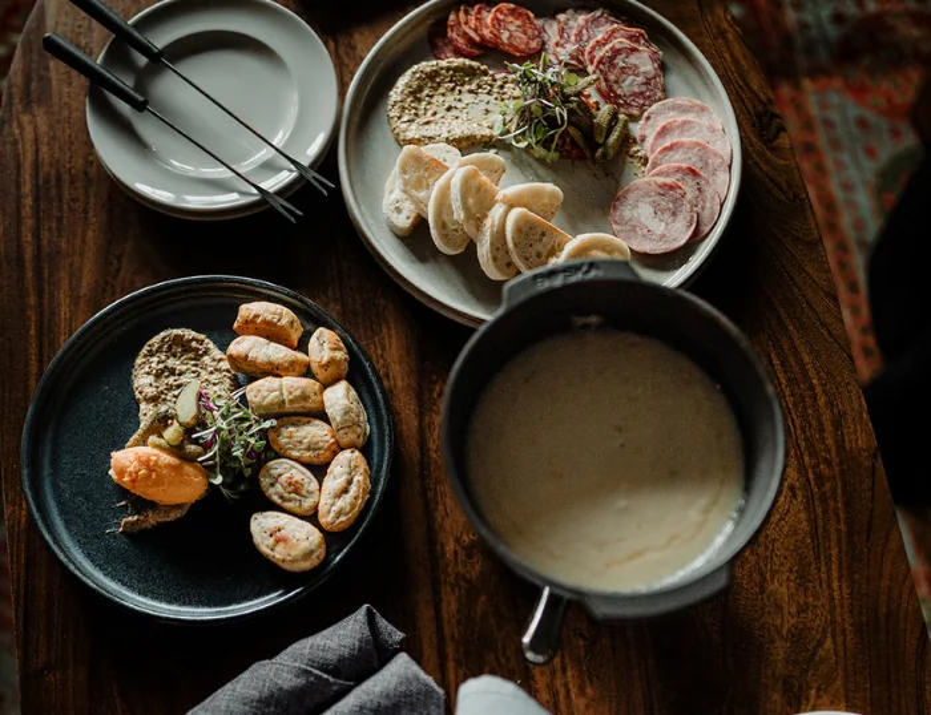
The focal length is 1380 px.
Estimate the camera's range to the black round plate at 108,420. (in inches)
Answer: 38.5
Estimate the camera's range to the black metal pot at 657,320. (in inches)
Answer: 34.2
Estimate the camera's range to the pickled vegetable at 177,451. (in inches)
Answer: 36.9
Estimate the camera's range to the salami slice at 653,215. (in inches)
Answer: 39.6
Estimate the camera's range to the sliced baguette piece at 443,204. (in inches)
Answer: 38.8
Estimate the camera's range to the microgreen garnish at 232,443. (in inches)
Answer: 37.0
